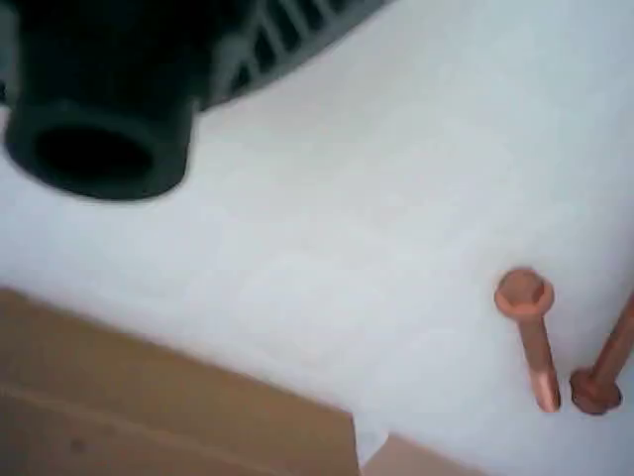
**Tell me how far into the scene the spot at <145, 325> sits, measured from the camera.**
approx. 0.287 m

